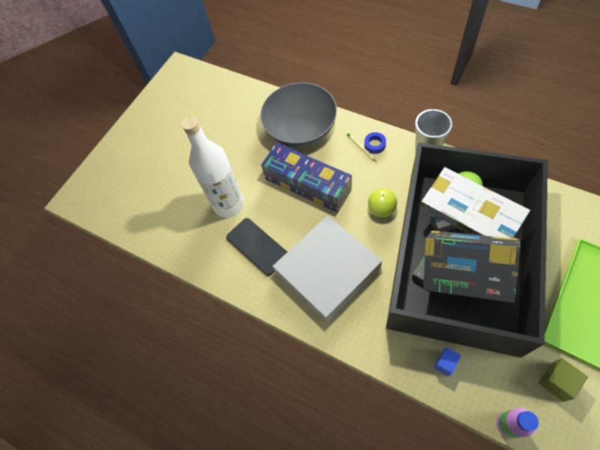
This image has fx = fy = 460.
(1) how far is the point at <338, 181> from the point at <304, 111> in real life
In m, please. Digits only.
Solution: 0.277
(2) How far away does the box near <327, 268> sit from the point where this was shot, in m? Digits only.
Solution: 0.962
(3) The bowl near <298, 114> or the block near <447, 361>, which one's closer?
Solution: block
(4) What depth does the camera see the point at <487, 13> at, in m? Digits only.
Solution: 2.398
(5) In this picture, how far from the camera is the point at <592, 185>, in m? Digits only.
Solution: 1.899
